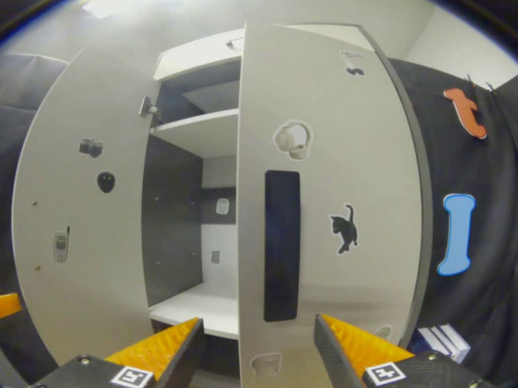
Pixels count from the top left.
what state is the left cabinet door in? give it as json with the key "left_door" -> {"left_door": "open"}
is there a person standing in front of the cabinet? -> no, there's nobody in view.
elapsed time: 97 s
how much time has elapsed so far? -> 97 seconds have elapsed.
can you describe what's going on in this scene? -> a gripper with orange-yellow fingers is facing a pale cabinet with stickers on its doors and white shelves inside. dark fabric hangs on both sides, with an orange shape and a blue bone-like shape on the right.
will need to grip the dark vertical handle near column 281, row 245, how wide is it -> Width-wise, the dark vertical handle near column 281, row 245 comes in at 1.4in.
